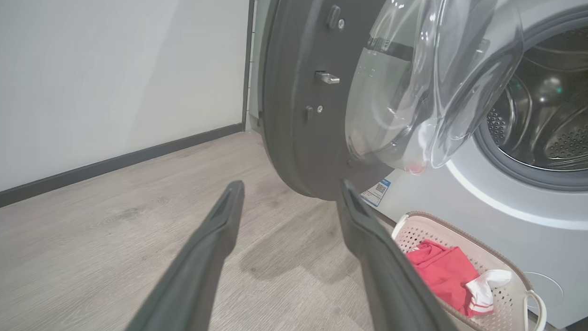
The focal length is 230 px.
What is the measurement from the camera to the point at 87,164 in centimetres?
73.9

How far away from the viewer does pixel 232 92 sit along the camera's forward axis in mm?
989

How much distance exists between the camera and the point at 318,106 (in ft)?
0.77

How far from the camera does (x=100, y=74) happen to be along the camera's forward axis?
641mm

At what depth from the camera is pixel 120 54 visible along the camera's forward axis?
647 mm

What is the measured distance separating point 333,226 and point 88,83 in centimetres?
82.7

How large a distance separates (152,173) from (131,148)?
0.12 meters

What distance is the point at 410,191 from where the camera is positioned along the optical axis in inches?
26.79

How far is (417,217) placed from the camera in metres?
0.61

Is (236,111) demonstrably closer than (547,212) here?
No

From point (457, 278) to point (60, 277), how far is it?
0.93 m

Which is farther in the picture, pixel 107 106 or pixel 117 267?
pixel 107 106

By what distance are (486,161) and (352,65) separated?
51.8 cm

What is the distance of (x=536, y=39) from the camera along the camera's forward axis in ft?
1.35

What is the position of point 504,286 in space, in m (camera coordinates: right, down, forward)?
(0.505, 0.290, 0.512)

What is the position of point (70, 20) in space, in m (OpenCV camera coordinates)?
(-0.547, -0.357, 0.546)

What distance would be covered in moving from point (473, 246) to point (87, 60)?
1.12 m

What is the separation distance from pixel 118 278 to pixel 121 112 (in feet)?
1.64

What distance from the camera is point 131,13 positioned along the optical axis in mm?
616

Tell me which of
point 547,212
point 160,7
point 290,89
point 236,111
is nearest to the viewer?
point 290,89

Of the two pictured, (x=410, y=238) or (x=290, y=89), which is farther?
(x=410, y=238)

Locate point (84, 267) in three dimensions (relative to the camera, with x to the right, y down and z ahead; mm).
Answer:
(-496, 242, 519)

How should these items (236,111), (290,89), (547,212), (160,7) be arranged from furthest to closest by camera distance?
(236,111) → (160,7) → (547,212) → (290,89)
